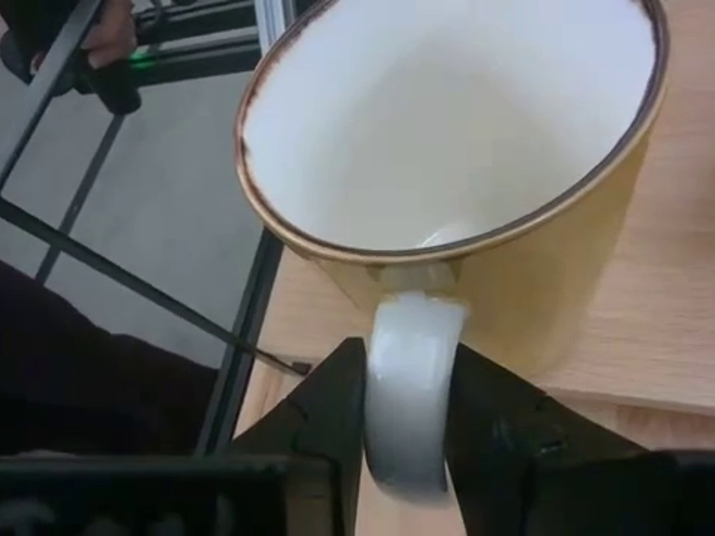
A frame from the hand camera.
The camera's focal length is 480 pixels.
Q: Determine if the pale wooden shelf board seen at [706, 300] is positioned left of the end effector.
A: No.
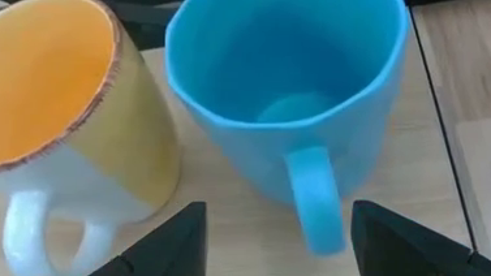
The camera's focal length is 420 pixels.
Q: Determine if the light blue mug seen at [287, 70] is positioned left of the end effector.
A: No.
